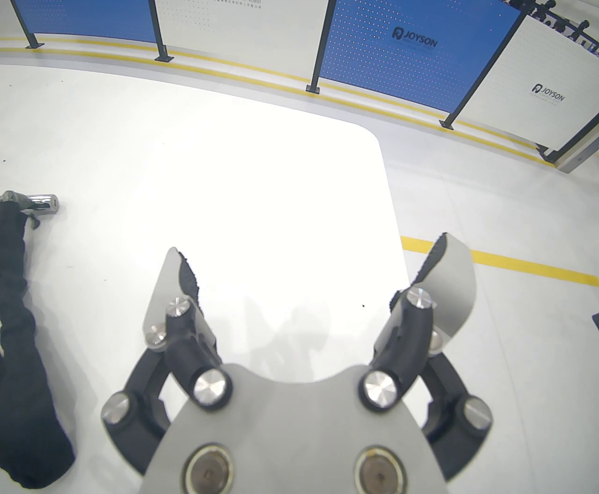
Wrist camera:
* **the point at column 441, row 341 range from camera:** 0.08 metres
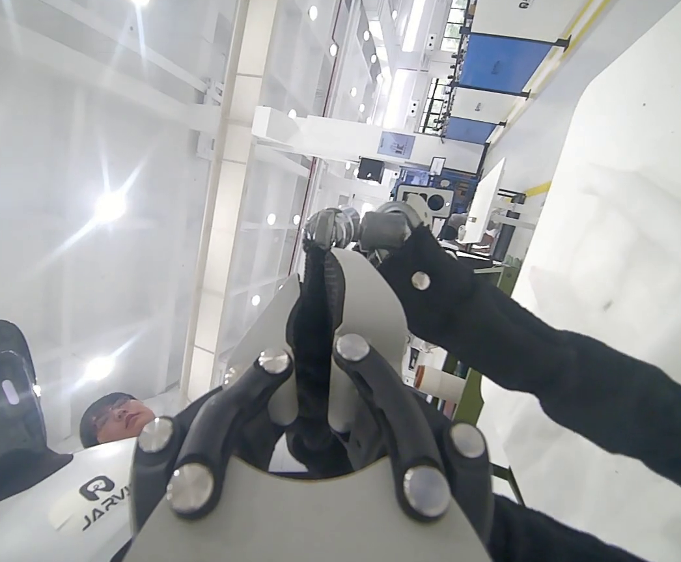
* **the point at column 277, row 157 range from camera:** 4.84 metres
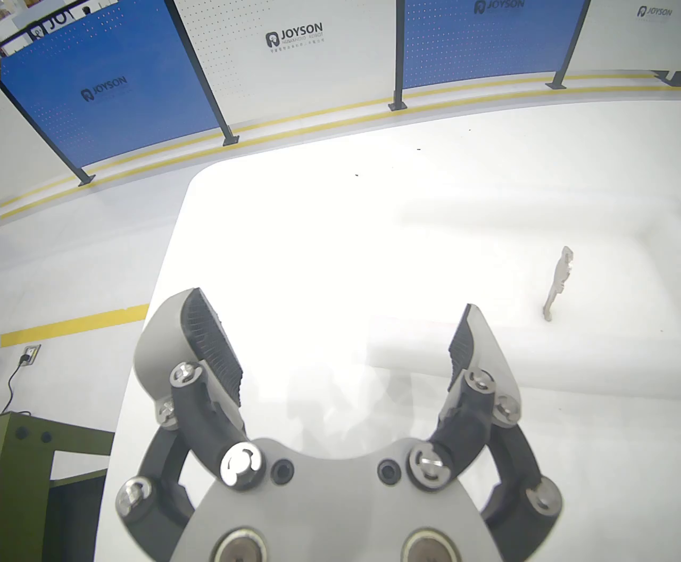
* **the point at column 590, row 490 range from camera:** 0.13 metres
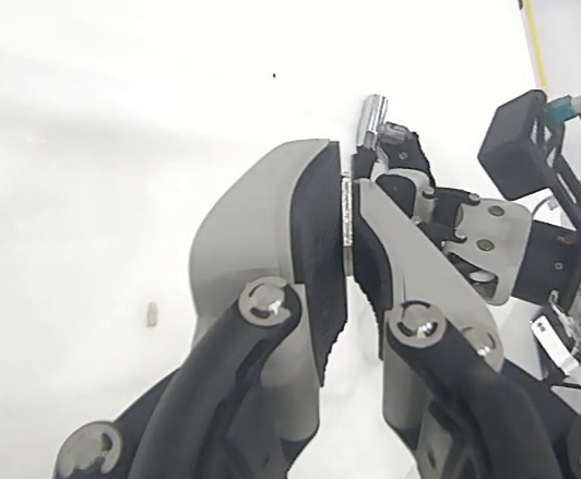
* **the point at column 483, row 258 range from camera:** 0.33 metres
